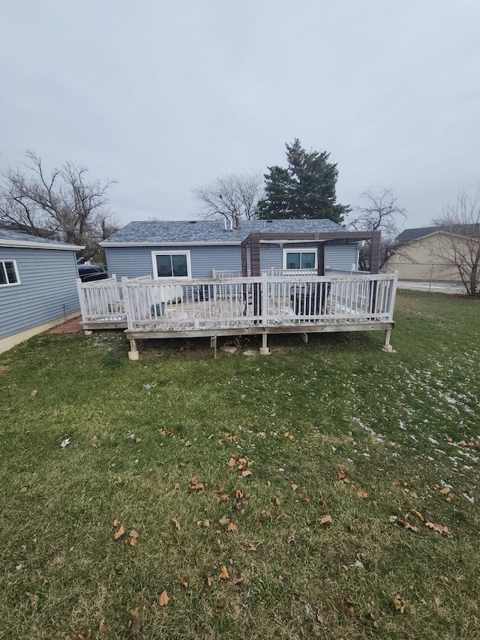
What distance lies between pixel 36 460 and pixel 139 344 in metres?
3.80

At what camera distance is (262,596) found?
5.46ft

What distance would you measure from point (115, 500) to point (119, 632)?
0.96 metres

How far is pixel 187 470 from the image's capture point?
2691 mm

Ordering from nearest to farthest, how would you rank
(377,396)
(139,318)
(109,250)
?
(377,396) → (139,318) → (109,250)

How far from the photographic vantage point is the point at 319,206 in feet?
76.5

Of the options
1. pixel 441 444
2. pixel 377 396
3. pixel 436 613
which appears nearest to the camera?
pixel 436 613

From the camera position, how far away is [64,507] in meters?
2.28

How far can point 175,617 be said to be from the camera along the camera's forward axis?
1565 mm

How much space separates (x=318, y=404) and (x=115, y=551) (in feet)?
9.13

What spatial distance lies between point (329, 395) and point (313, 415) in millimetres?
647

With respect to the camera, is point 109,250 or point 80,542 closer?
point 80,542

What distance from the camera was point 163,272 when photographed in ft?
38.5

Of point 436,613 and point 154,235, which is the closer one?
point 436,613

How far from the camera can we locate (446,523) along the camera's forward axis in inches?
82.8

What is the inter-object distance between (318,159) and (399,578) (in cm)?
2770

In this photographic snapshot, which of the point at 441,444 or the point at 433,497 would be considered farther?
the point at 441,444

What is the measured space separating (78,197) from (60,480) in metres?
27.4

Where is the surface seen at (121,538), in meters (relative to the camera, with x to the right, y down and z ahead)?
(-0.90, 1.65, 2.03)

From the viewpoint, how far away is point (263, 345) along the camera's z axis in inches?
221

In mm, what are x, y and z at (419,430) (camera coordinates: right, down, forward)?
(2156, 1323, 3225)

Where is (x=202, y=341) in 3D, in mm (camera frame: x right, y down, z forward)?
(-895, 525, 6480)

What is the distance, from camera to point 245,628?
1515mm
